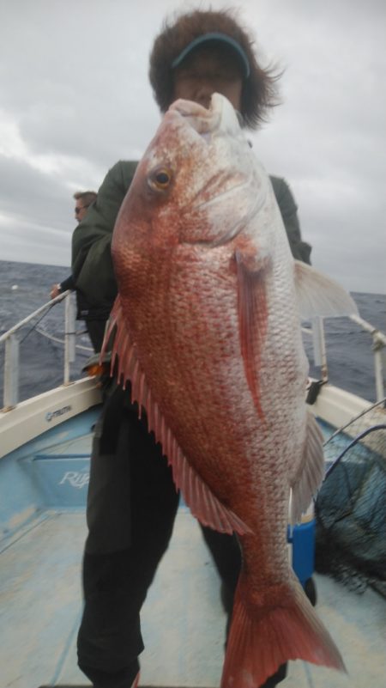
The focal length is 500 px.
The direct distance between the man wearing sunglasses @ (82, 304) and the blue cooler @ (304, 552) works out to 2.0 m.
